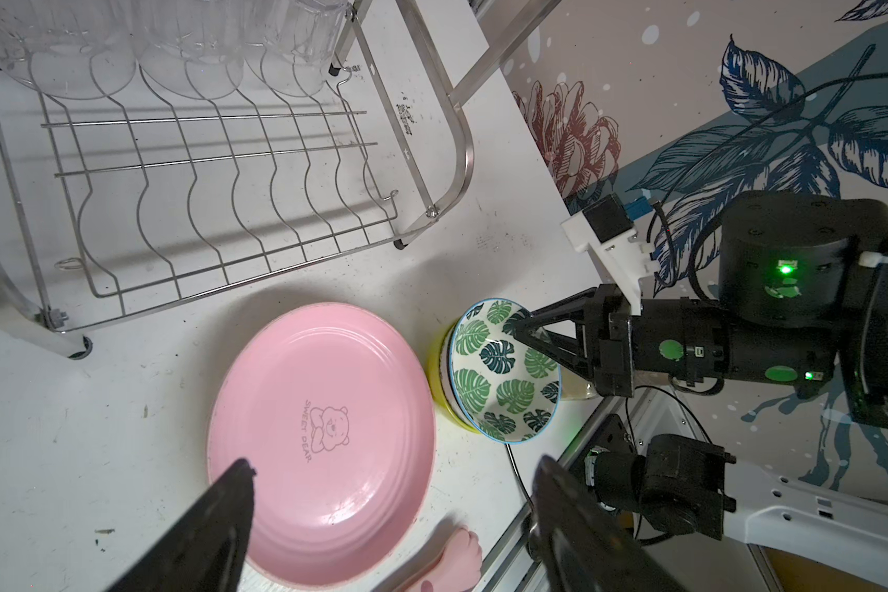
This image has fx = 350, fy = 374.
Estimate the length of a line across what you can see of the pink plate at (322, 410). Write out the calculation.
Actual size ≈ 19.6 cm
Edge pixels: (269, 324), (380, 560)
Apparent size = √((380 - 269)² + (560 - 324)²) = 261 px
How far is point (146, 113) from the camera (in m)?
0.324
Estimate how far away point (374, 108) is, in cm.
47.3
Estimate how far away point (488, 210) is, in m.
0.536
